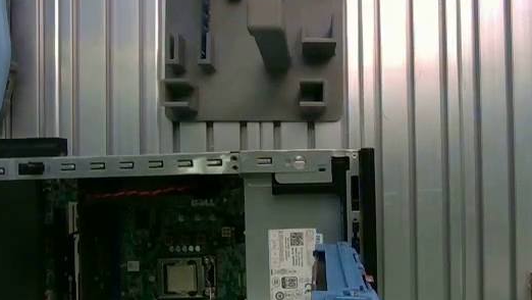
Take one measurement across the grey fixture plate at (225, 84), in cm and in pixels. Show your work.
Physical span ≈ 20.6 cm
Edges: (165, 24), (342, 24)
Span in pixels = 342 − 165 = 177 px
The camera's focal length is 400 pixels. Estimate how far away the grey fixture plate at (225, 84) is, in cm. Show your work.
Depth = focal length × physical span / span in pixels = 400 × 20.6 / 177 = 46.6 cm
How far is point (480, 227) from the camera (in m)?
0.477
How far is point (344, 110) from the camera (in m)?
0.476
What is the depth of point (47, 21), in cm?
46.9
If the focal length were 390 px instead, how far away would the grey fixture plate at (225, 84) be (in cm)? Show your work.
Depth = focal length × physical span / span in pixels = 390 × 20.6 / 177 = 45.4 cm
